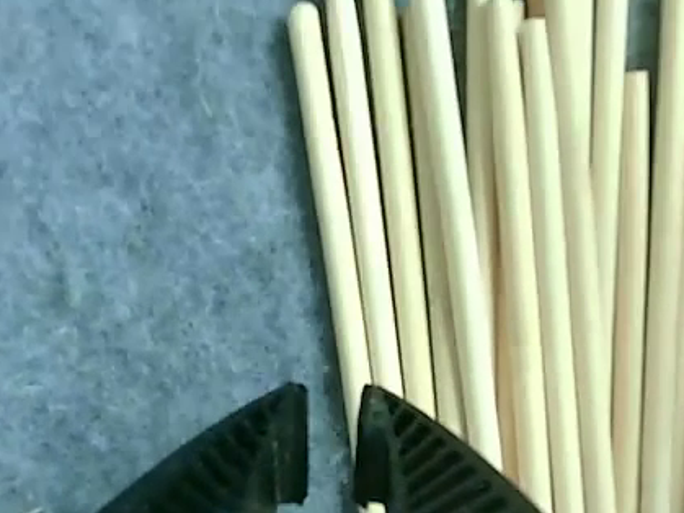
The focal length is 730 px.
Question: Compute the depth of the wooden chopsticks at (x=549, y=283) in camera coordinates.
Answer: 5.4 in

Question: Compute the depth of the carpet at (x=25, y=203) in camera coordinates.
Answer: 5.3 in

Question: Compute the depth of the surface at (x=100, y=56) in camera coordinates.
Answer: 5.3 in

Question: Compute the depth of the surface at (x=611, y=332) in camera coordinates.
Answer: 5.7 in

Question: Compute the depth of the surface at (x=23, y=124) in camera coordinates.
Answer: 5.2 in

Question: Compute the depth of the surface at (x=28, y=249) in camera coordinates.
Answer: 5.3 in

